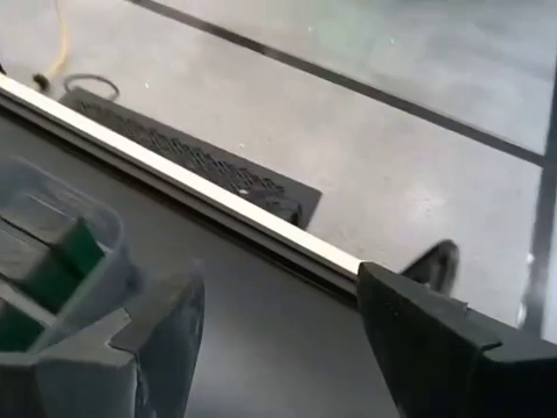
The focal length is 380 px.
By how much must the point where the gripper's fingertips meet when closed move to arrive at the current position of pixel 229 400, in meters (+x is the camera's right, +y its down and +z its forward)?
(-0.042, 0.134, 0.189)

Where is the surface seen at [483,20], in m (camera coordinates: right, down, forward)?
(1.188, -1.101, 2.296)

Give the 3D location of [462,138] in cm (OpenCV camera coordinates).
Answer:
(80.4, -30.9, 172.4)

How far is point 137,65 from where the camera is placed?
1.68 metres

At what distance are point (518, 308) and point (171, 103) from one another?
1507 mm

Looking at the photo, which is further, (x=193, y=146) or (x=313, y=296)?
(x=193, y=146)

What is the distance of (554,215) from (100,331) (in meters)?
1.88

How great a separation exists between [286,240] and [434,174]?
54.50 inches

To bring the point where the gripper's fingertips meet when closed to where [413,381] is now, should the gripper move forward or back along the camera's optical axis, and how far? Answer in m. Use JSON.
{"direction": "back", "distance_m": 0.032}

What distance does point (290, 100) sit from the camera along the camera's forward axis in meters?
1.69

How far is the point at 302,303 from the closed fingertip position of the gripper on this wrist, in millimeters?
251

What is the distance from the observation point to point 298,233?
0.36 metres

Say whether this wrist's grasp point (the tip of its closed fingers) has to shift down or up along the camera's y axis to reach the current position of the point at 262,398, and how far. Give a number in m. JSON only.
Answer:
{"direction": "down", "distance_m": 0.135}

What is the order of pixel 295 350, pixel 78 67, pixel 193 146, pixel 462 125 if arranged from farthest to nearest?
pixel 462 125 > pixel 78 67 > pixel 193 146 > pixel 295 350

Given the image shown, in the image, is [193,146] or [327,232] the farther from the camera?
[327,232]

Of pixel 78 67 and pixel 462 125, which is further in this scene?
pixel 462 125

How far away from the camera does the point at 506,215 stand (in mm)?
1532

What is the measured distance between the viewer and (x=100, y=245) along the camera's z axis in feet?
0.96

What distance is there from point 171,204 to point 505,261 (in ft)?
4.60

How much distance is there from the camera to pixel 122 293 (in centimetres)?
32.1

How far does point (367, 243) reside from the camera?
1.36 meters

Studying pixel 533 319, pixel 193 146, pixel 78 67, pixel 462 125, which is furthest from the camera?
pixel 462 125

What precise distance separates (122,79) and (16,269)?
160.0 centimetres

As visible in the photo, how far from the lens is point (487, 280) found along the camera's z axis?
53.64 inches

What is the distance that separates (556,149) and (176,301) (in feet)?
7.04

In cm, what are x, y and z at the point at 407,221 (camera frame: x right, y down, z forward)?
(47.5, 4.6, 143.7)

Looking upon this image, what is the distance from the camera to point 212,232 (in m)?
0.37
